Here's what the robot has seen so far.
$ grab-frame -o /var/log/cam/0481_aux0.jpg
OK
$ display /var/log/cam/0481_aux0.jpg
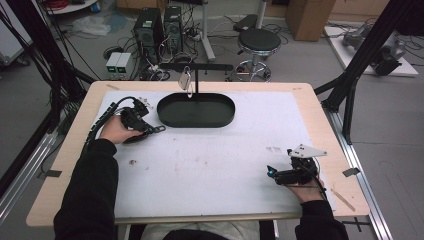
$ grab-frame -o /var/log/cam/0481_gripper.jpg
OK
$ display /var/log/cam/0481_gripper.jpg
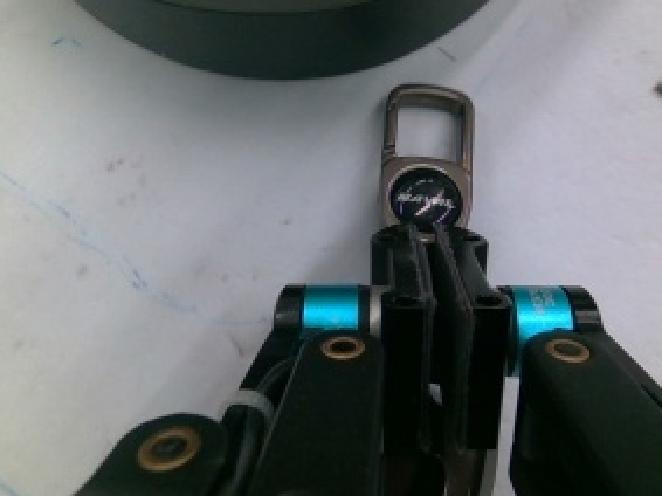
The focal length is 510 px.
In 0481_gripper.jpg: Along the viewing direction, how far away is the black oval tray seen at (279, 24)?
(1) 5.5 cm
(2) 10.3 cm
2
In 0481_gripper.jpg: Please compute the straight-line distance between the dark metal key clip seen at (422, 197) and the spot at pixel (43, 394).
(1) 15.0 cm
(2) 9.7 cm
2
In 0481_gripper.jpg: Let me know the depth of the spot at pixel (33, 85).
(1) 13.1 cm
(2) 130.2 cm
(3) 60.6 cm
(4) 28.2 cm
1
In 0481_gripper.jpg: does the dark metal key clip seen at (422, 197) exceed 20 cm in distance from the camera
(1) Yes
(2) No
2
